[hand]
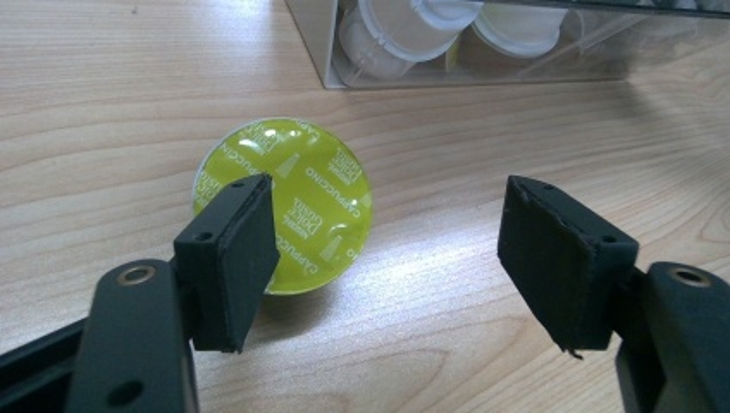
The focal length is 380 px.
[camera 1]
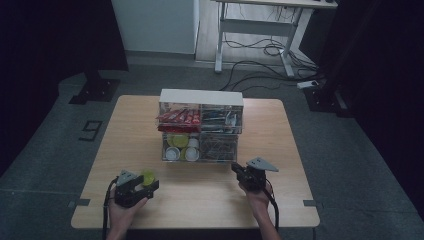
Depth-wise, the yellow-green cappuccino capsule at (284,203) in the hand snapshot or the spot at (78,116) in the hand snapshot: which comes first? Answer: the yellow-green cappuccino capsule at (284,203) in the hand snapshot
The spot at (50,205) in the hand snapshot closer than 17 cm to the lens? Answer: yes
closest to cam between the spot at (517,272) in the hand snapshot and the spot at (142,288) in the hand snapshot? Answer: the spot at (142,288) in the hand snapshot
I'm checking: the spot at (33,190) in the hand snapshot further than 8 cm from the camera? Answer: yes
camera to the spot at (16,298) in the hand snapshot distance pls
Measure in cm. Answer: around 11.0 cm
